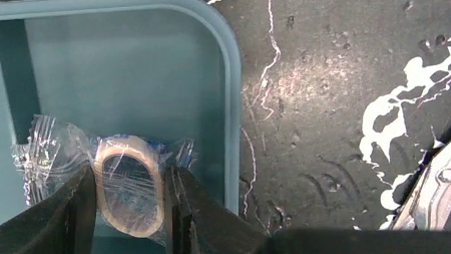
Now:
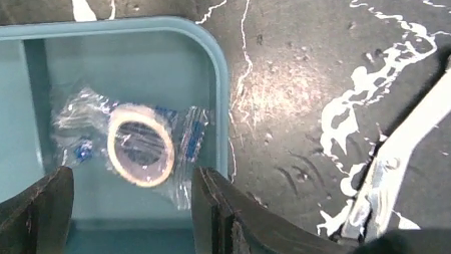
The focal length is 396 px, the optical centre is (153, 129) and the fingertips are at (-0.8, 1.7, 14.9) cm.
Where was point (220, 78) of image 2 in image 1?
[231, 69]
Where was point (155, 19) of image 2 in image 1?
out of view
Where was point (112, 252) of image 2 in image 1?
out of view
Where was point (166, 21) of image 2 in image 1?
out of view
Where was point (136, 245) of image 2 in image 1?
out of view
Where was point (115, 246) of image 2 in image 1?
out of view
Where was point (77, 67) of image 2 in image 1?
[63, 53]
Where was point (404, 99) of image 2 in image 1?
out of view
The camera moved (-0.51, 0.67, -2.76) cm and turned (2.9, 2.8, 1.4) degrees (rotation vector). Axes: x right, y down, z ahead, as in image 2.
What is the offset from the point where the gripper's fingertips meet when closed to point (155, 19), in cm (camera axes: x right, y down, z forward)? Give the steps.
Match in image 1: out of view, so can't triangulate
Estimated depth ≈ 14.2 cm
Right of the camera = (x - centre x) · depth / focal length = (155 - 153) · 14.2 / 396 = 0.1 cm
Down from the camera = (y - centre y) · depth / focal length = (19 - 129) · 14.2 / 396 = -3.9 cm
Offset = (right, down, depth) - fingertips = (0.1, -3.9, 14.2) - (-0.8, 1.7, 14.9) = (0.9, -5.6, -0.7) cm
If I closed now, would that point be between the fingertips? no
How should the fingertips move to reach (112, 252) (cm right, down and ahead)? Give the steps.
Match in image 1: out of view, so can't triangulate
Estimated depth ≈ 19.1 cm
Right of the camera = (x - centre x) · depth / focal length = (112 - 153) · 19.1 / 396 = -2.0 cm
Down from the camera = (y - centre y) · depth / focal length = (252 - 129) · 19.1 / 396 = 5.9 cm
Offset = (right, down, depth) - fingertips = (-2.0, 5.9, 19.1) - (-0.8, 1.7, 14.9) = (-1.2, 4.2, 4.2) cm
If I closed now, would that point be between the fingertips? no
